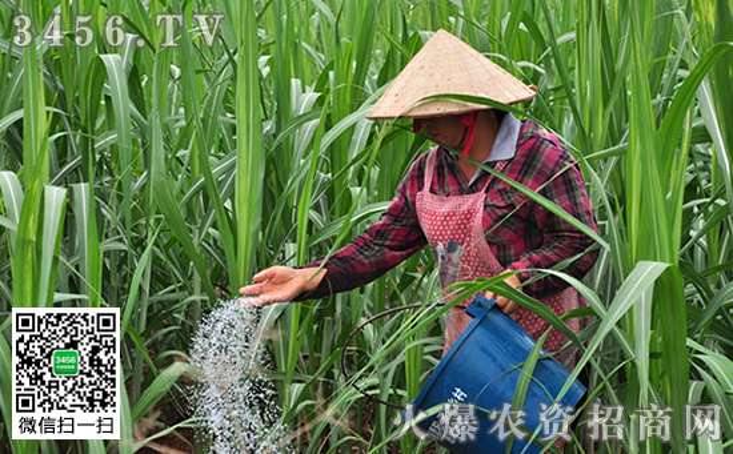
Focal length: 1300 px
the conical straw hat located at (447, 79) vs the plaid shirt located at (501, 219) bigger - the plaid shirt
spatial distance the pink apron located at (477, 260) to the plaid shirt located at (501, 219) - 0.4ft
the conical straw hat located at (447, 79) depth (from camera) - 10.4ft
